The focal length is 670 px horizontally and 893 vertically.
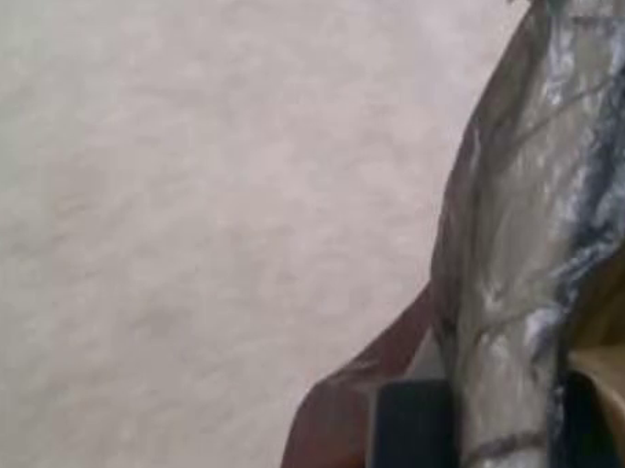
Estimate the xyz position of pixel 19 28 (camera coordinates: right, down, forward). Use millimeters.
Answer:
(-299, -157, 772)

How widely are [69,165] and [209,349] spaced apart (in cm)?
21.7

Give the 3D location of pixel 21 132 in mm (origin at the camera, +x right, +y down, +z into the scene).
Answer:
(-258, -66, 660)

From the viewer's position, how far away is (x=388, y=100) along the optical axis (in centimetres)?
70.8

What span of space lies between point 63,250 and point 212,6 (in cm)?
33.1

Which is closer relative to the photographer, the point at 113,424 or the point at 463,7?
the point at 113,424

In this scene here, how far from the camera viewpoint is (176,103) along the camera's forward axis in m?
0.694

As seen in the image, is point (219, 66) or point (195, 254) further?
point (219, 66)

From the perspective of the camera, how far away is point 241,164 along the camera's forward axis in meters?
0.638

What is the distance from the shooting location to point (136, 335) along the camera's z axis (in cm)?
51.1

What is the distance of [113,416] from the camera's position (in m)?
0.468

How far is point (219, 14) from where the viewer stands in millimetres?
801

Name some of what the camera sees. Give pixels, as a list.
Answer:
- folded dark liner [504, 294]

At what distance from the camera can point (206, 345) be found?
50.5 cm

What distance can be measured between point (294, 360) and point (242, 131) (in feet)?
0.757

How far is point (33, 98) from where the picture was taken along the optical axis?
0.694 metres

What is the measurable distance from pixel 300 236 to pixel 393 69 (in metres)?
0.239

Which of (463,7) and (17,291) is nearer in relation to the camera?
(17,291)
